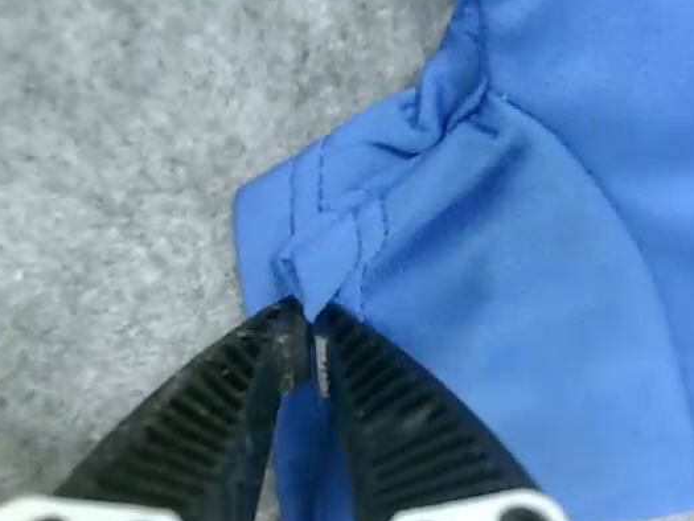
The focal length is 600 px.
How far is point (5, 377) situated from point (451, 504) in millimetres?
88

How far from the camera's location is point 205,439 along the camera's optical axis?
0.308 feet

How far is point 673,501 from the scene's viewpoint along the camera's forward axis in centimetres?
16.1

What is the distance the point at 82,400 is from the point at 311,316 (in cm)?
5.0

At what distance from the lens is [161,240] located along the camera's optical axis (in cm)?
11.2

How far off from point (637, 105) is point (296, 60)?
6.8 centimetres

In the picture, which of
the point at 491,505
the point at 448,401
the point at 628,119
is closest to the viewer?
the point at 491,505

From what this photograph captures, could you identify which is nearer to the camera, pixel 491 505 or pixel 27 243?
pixel 491 505

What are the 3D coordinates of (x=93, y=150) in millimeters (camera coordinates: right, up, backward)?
(-44, 19, -102)

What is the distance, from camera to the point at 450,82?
11.1 cm

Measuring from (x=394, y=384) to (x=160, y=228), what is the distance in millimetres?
51

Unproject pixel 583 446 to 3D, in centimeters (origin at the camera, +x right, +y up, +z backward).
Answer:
(5.9, -4.6, -15.4)

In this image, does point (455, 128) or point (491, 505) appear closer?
point (491, 505)

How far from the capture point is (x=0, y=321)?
11.1cm

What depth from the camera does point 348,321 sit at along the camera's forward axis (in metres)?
0.121

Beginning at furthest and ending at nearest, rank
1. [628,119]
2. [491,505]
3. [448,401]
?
1. [628,119]
2. [448,401]
3. [491,505]

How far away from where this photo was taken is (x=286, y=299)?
121mm

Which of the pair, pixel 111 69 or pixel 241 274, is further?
pixel 241 274

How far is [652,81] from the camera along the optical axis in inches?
4.67

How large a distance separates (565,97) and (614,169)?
0.068 feet

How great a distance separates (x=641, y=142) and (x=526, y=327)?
0.151 feet

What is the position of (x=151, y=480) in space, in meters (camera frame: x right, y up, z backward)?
(-0.028, -0.032, -0.086)

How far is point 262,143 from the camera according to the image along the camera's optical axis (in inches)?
4.26
